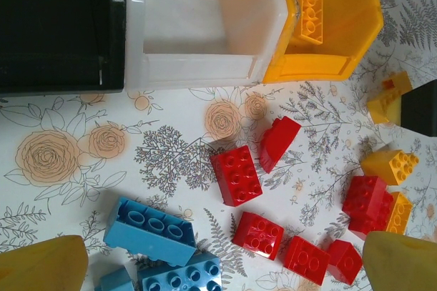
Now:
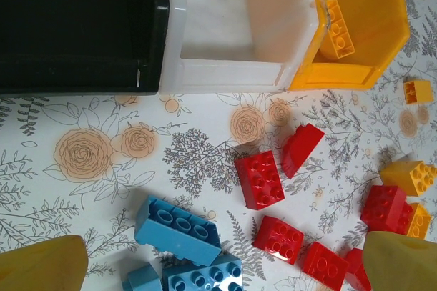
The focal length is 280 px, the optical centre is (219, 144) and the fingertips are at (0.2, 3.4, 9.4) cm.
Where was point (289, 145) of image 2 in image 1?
[266, 139]
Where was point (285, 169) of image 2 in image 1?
[263, 164]
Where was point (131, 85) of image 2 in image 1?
[93, 83]
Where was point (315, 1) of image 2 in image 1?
out of view
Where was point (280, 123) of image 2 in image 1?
[256, 117]
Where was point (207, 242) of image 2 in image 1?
[180, 242]
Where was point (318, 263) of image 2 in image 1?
[299, 257]
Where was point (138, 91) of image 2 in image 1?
[102, 89]
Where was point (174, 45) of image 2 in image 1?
[135, 39]
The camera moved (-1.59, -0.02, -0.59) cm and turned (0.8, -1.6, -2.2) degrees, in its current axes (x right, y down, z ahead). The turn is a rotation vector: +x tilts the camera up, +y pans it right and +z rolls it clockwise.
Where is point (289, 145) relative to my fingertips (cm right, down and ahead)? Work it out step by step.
Same point in image 1: (266, 139)
Lens distortion: small
Corrected for the turn = (266, 139) rotated by (-0.8, 1.6, 2.2) degrees = (274, 145)
Disparity in x = 274 - 289 = -15 px
Pixels from centre = 274 - 219 = 55 px
Depth = (focal length × move right - pixels from centre × move ahead) / disparity = (280 × (-1.59) - 55 × (-0.59)) / (-15) = (-445.2 - (-32.45)) / (-15) = -412.75 / (-15) = 27.5 cm
Right of the camera = (x - centre x) × depth / focal length = (289 - 219) × 27.5 / 280 = 6.9 cm
Down from the camera = (y - centre y) × depth / focal length = (145 - 144) × 27.5 / 280 = 0.1 cm
Offset = (right, down, depth) - fingertips = (6.9, 0.1, 27.5) - (0.2, 3.4, 9.4) = (6.7, -3.3, 18.1) cm
Between the fingers? no
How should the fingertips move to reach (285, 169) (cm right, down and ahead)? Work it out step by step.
Same point in image 1: (263, 164)
Lens distortion: small
Corrected for the turn = (263, 164) rotated by (-0.8, 1.6, 2.2) degrees = (270, 170)
Disparity in x = 270 - 285 = -15 px
Pixels from centre = 270 - 219 = 51 px
Depth = (focal length × move right - pixels from centre × move ahead) / disparity = (280 × (-1.59) - 51 × (-0.59)) / (-15) = (-445.2 - (-30.09)) / (-15) = -415.11 / (-15) = 27.7 cm
Right of the camera = (x - centre x) × depth / focal length = (285 - 219) × 27.7 / 280 = 6.5 cm
Down from the camera = (y - centre y) × depth / focal length = (169 - 144) × 27.7 / 280 = 2.5 cm
Offset = (right, down, depth) - fingertips = (6.5, 2.5, 27.7) - (0.2, 3.4, 9.4) = (6.3, -0.9, 18.3) cm
Between the fingers? no
